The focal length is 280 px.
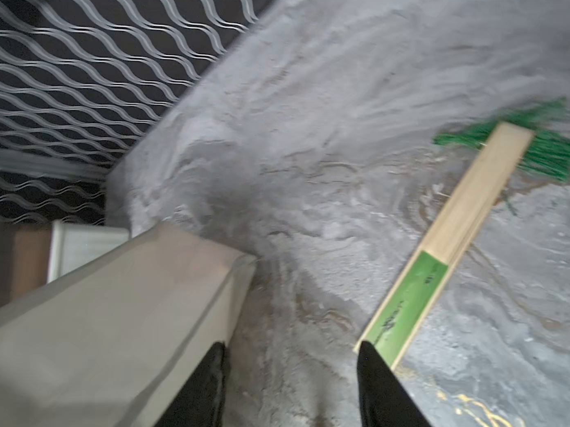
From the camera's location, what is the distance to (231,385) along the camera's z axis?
367 millimetres

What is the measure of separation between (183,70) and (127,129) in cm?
21.7

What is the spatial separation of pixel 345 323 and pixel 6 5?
594 millimetres

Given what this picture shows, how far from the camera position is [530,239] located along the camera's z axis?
18.0cm

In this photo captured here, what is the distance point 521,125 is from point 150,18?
1.669ft

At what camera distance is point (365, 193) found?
10.38 inches

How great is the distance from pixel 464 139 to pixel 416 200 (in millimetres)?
57

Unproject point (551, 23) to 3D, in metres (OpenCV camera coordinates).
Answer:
(0.186, -0.124, 0.181)

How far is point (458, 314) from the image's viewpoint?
8.06 inches

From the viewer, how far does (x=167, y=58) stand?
0.50 metres

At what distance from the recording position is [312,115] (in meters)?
0.32

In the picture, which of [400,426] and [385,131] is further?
[385,131]

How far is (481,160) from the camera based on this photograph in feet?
0.66

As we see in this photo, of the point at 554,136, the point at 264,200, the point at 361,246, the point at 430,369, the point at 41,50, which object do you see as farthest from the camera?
the point at 41,50

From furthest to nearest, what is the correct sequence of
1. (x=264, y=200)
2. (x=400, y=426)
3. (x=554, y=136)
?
(x=264, y=200) → (x=554, y=136) → (x=400, y=426)

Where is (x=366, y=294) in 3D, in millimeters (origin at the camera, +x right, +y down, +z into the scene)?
(76, 70, 255)

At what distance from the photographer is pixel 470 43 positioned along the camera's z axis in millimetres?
212

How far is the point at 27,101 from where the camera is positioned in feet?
1.74

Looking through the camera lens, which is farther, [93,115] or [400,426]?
[93,115]

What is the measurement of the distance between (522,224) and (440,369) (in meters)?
0.12

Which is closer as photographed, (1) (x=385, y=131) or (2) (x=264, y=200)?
(1) (x=385, y=131)

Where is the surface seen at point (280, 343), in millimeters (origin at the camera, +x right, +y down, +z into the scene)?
(-4, 137, 319)

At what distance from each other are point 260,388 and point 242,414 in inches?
1.84
